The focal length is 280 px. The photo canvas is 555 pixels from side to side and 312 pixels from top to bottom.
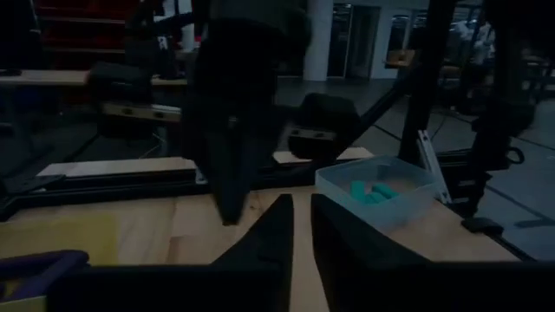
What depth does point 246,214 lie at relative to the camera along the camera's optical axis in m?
0.461

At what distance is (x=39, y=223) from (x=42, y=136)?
3406mm

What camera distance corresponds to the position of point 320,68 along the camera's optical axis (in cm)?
519.7

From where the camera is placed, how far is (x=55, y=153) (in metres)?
2.529

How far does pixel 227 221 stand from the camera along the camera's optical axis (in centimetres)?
15.9

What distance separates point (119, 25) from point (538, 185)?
4.343 metres

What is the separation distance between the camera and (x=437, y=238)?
0.418m

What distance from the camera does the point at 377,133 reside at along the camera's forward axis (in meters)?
3.291

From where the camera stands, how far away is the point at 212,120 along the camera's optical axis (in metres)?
0.184

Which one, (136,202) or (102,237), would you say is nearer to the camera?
(102,237)

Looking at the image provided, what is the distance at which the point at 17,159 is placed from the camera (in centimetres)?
237.9

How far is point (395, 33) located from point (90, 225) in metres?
5.683

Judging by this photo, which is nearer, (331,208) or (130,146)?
(331,208)

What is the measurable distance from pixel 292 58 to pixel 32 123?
390.7 centimetres

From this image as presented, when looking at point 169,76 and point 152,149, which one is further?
point 152,149

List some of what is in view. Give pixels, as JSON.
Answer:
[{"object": "clear bin", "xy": [381, 204]}]

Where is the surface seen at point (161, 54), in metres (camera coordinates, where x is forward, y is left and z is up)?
(2.331, 0.982, 0.872)

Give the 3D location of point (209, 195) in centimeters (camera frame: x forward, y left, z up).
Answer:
(51.1, 12.7, -6.7)
